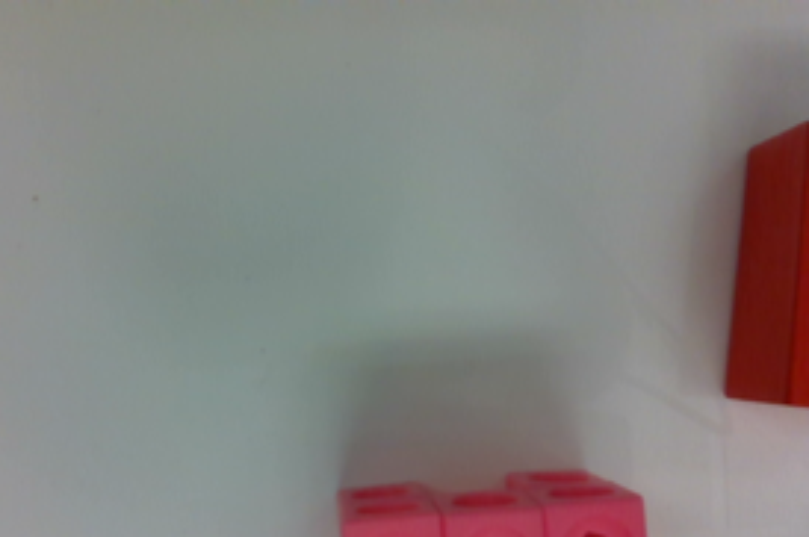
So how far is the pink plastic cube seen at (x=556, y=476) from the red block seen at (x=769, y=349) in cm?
5.3 cm
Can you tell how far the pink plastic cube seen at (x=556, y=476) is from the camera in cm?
20.5 cm
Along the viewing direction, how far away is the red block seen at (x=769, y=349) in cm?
19.6 cm
